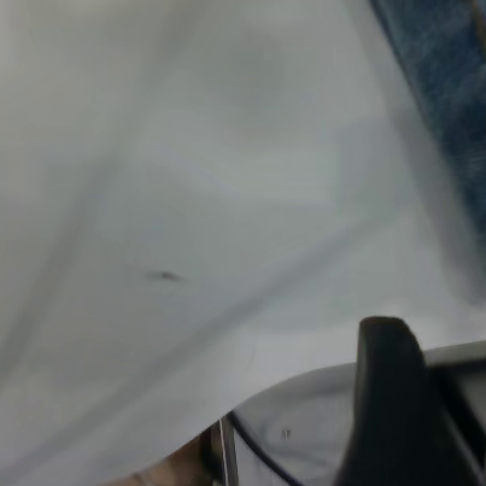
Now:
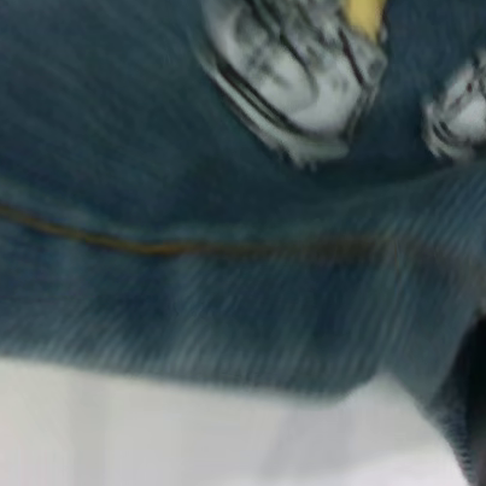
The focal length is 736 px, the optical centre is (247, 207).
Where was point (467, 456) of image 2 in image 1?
on the gripper
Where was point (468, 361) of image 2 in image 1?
on the gripper
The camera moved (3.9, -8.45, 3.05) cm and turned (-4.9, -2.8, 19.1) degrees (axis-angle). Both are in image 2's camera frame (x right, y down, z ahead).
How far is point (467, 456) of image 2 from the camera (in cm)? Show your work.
Match in image 1: it moves with the camera, so can't triangulate
Depth ≈ 11.9 cm
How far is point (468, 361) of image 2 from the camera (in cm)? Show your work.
Match in image 1: it moves with the camera, so can't triangulate
Depth ≈ 12.1 cm
